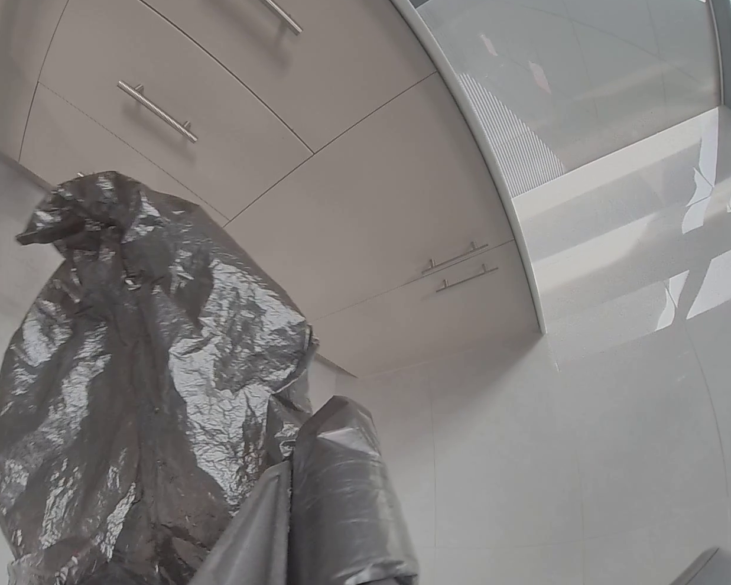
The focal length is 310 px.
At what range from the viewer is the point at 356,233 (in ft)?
1.987

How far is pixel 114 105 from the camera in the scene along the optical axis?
0.337 m

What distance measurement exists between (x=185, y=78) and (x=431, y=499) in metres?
1.115

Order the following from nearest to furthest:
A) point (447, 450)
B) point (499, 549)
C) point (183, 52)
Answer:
point (183, 52) → point (499, 549) → point (447, 450)

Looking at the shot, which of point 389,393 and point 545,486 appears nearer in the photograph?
point 545,486

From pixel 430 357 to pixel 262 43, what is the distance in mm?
958

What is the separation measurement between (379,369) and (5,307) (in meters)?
1.117

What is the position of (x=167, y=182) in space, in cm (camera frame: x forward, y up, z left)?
(46.9, 21.3, 35.4)

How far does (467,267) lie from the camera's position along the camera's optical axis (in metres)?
0.688

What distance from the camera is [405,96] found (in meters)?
0.402

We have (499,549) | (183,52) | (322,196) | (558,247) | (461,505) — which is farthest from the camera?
(558,247)

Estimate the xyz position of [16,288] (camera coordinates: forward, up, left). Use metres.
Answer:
(0.364, 0.022, 0.702)

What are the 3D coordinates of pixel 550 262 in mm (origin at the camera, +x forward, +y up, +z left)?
(986, 105, -623)

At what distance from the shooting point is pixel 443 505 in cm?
76.7

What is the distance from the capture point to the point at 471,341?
3.116ft

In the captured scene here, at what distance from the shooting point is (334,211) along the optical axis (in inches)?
22.05

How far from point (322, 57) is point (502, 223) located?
43.2 cm

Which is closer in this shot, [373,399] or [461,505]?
[461,505]

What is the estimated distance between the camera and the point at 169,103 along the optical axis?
0.360m

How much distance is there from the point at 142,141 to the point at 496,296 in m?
0.832

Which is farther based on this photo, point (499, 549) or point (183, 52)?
point (499, 549)

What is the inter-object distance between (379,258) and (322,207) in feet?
0.575

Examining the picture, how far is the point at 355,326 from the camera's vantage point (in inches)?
34.50
